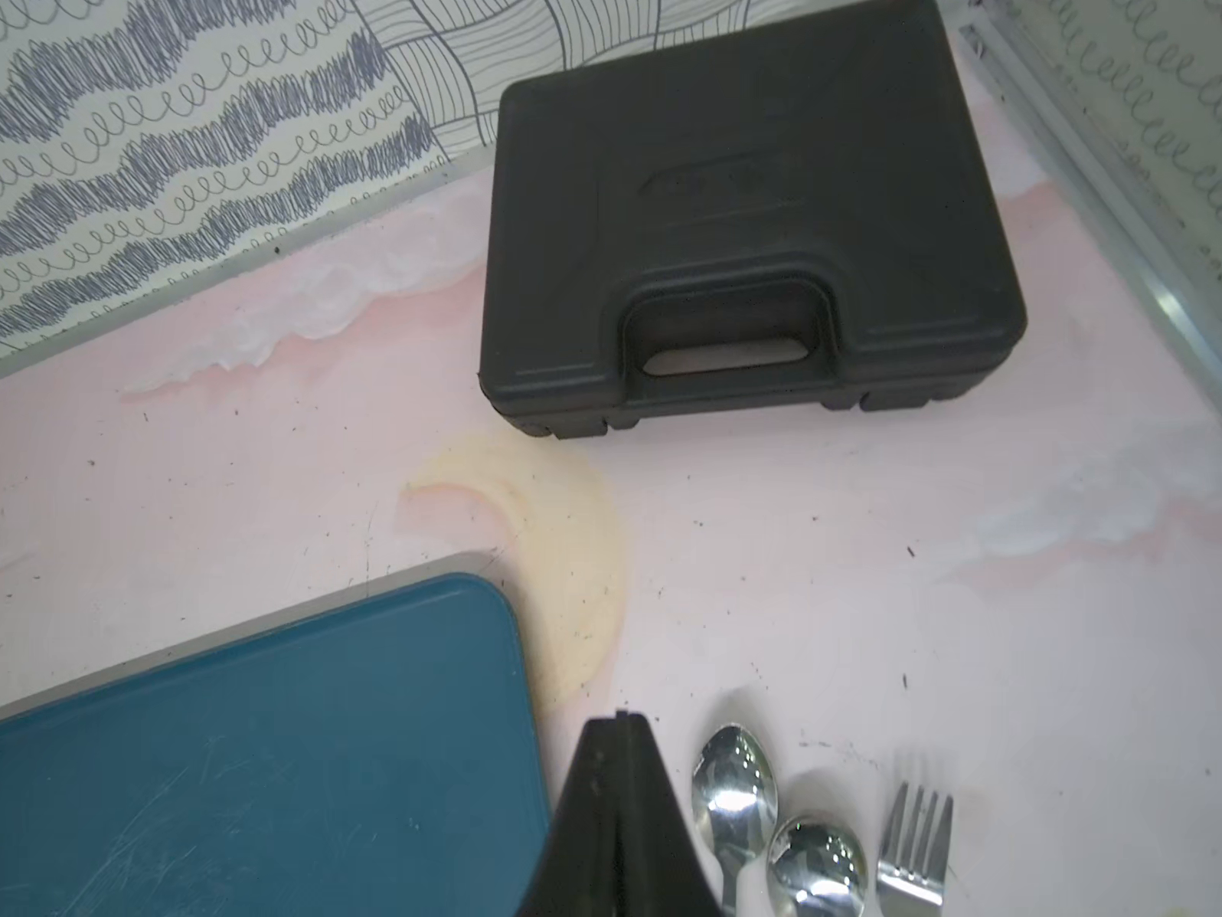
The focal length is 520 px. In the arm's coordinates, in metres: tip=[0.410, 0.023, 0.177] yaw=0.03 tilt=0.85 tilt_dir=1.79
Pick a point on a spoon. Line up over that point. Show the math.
Spoon: pixel (818, 859)
Where the gripper would land: (683, 696)
Gap right in the picture ≈ 0.050 m
Gap up in the picture ≈ -0.052 m
Picture right, in the arm's axes = (cos(yaw), sin(yaw)) = (cos(0.03), sin(0.03)) = (1.000, 0.030)
Picture up, in the arm's axes = (-sin(yaw), cos(yaw)) = (-0.030, 1.000)
Move = gap right · picture right + gap up · picture up = 0.050 · (1.000, 0.030) + (-0.052) · (-0.030, 1.000) = (0.052, -0.050) m
Goal = tip + move = (0.410, 0.023) + (0.052, -0.050) = (0.462, -0.027) m
Distance to move = √(0.052² + (-0.050)²) = 0.072 m
Lined up already (within 0.02 m)? 0.072 ≥ 0.02, so no
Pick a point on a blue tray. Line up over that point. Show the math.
Blue tray: pixel (308, 771)
Where the gripper would land: (683, 696)
Gap right in the picture ≈ -0.194 m
Gap up in the picture ≈ -0.037 m
Picture right, in the arm's axes = (cos(yaw), sin(yaw)) = (cos(0.03), sin(0.03)) = (1.000, 0.030)
Picture up, in the arm's axes = (-sin(yaw), cos(yaw)) = (-0.030, 1.000)
Move = gap right · picture right + gap up · picture up = -0.194 · (1.000, 0.030) + (-0.037) · (-0.030, 1.000) = (-0.193, -0.043) m
Goal = tip + move = (0.410, 0.023) + (-0.193, -0.043) = (0.217, -0.020) m
Distance to move = √((-0.193)² + (-0.043)²) = 0.198 m
Lined up already (within 0.02 m)? 0.198 ≥ 0.02, so no
